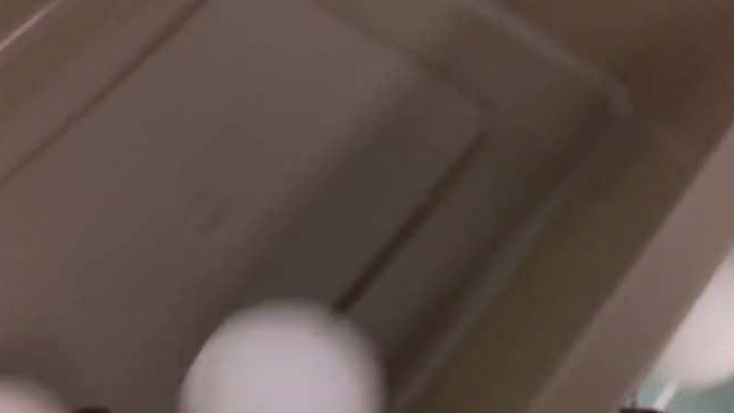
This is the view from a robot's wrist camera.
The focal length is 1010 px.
quick q: point (x=489, y=5) farther from cam than point (x=244, y=326)? True or false?
True
Depth reading at point (x=161, y=168)? Report lengths in metres. Reply in plain English.
Point (x=161, y=168) lies at roughly 0.30 m from the camera.
From this vantage point, how far off is point (x=724, y=320)? Report lengths in metres. Reply in plain English.
The distance between the camera and point (x=724, y=320) comes out to 0.26 m.
Along the viewing direction, how far away is point (x=414, y=351)? Report lengths in metres. Reply in plain English.
Measured from the camera, point (x=414, y=351) is 0.28 m away.
